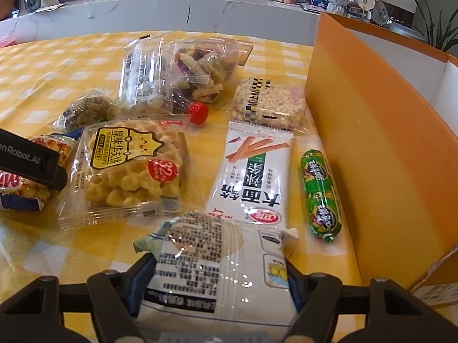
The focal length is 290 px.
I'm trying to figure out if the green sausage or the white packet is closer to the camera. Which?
The white packet
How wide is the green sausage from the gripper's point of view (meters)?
0.024 metres
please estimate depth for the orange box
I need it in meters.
0.148 metres
